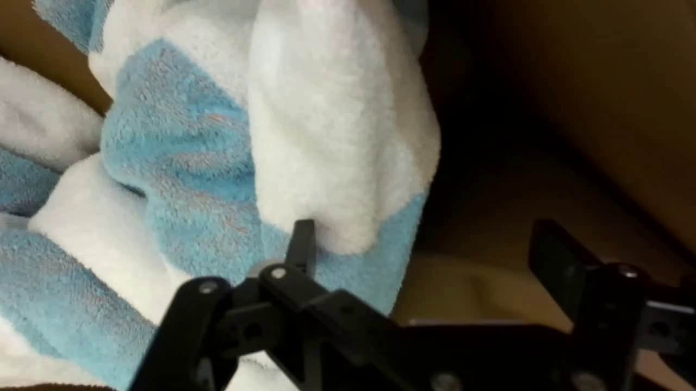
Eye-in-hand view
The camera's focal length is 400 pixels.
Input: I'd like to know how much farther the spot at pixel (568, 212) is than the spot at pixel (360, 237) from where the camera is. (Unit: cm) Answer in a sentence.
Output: The spot at pixel (568, 212) sits deeper in the scene than the spot at pixel (360, 237), by 5.3 cm.
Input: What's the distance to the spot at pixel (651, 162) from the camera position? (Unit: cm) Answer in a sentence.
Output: From the lens, the spot at pixel (651, 162) is about 14.4 cm away.
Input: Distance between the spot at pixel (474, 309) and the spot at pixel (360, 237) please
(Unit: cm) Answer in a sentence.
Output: The Euclidean distance from the spot at pixel (474, 309) to the spot at pixel (360, 237) measures 9.9 cm.
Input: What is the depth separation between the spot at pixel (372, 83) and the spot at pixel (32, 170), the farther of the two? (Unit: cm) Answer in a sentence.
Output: From the viewpoint, the spot at pixel (32, 170) is farther than the spot at pixel (372, 83) by approximately 12.0 cm.
